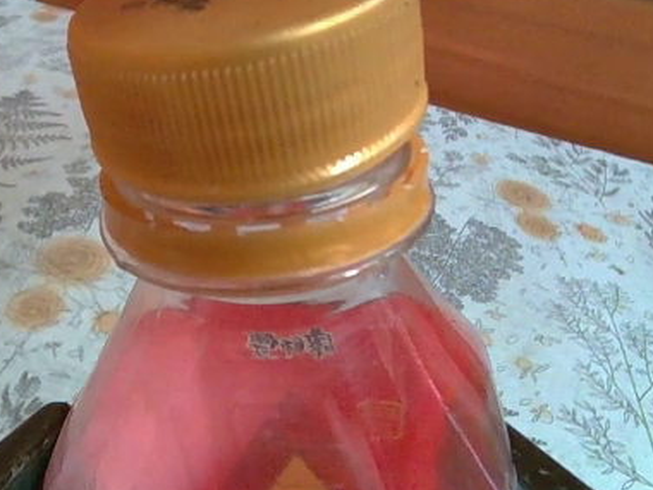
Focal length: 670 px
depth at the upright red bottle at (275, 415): 5.9 centimetres.
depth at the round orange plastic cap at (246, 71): 4.4 centimetres.
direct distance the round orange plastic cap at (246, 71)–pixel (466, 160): 51.7 centimetres.
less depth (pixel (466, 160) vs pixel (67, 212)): Pixel (67, 212).
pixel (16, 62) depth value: 54.3 centimetres.
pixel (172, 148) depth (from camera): 4.9 centimetres.
